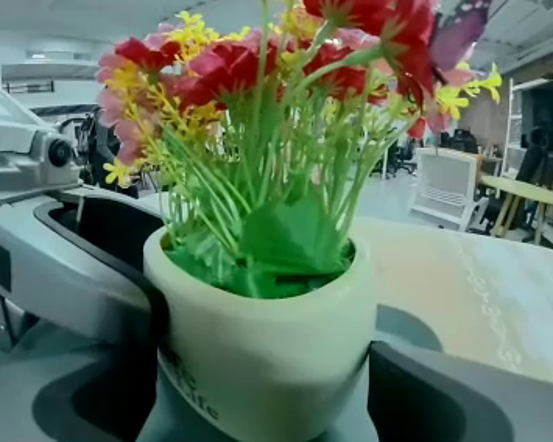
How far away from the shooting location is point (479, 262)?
0.739 feet

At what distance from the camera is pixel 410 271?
0.218 m

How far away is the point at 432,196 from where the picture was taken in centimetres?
160.8

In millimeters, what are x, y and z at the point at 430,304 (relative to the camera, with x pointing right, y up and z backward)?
(127, -67, -169)

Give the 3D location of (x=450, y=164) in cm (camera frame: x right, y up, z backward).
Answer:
(118.4, 38.9, -139.1)

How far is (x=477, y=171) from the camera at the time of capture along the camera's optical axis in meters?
1.278

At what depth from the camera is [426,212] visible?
1633 mm

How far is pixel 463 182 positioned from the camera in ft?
4.493

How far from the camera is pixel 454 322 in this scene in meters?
0.146

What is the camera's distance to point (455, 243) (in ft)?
0.901

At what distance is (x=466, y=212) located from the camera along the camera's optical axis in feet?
4.545
